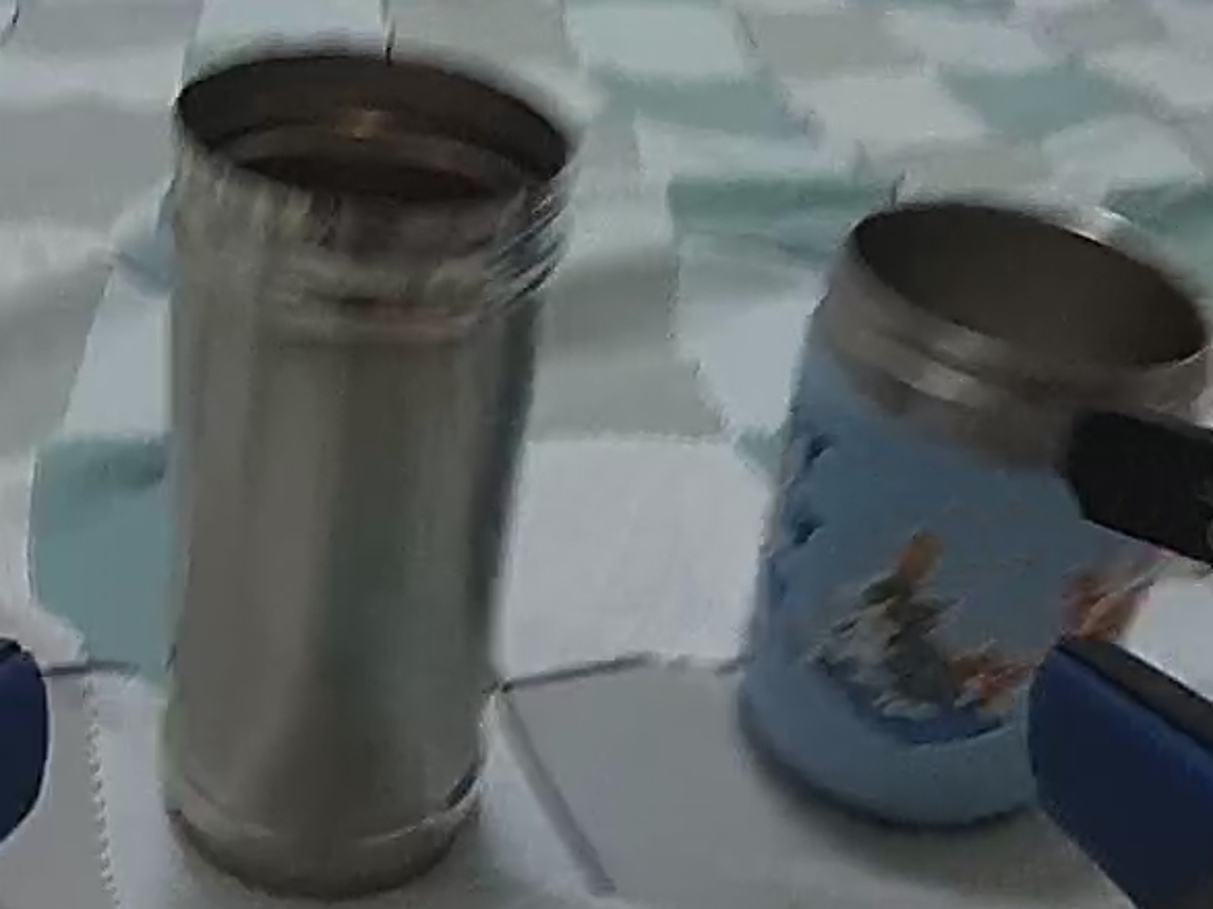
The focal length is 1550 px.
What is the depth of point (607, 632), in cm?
36.0
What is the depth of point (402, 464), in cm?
23.5
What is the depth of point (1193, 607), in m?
0.378
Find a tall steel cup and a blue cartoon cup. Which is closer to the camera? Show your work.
Tall steel cup: at (359, 210), depth ≈ 21.6 cm
Blue cartoon cup: at (934, 555), depth ≈ 27.5 cm
Comparison: 21.6 < 27.5
Closer to the camera: tall steel cup
